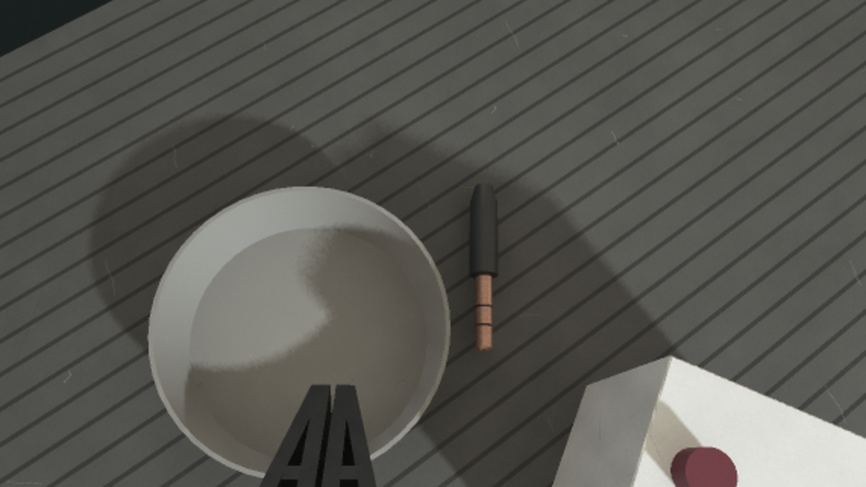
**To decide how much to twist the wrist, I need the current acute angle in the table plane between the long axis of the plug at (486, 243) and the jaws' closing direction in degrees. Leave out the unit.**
88

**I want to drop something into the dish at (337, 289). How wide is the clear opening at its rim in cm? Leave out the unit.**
10.0

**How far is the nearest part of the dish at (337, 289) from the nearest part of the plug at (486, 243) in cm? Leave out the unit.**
1.5

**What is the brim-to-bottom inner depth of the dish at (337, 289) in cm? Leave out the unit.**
2.6

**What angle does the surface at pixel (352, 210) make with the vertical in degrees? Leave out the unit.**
9

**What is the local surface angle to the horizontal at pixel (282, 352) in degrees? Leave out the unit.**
0

